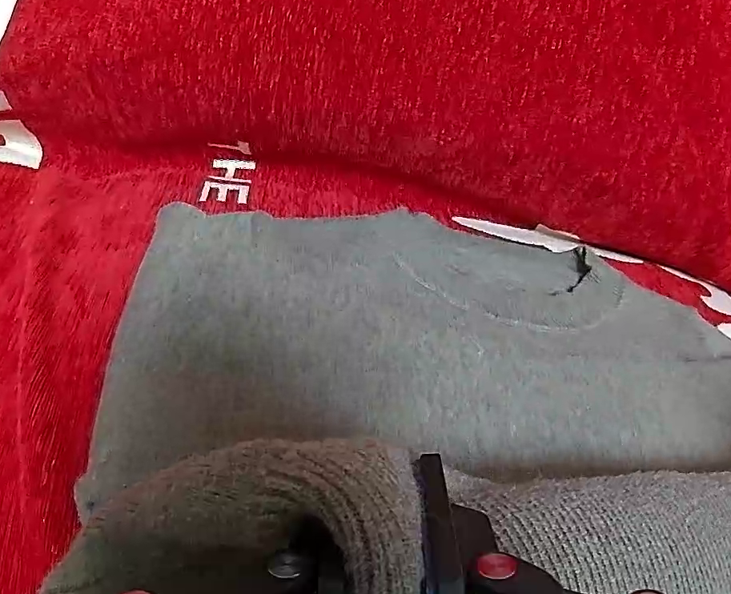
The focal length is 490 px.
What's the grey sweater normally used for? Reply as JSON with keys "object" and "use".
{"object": "grey sweater", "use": "worn on the upper body for warmth"}

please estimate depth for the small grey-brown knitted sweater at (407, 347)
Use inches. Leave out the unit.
9.6

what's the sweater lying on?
a red fuzzy blanket or towel

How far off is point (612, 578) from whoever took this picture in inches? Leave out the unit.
4.1

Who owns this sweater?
I can't tell who owns the sweater from the photo.

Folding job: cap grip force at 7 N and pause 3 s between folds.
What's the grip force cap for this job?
7 N

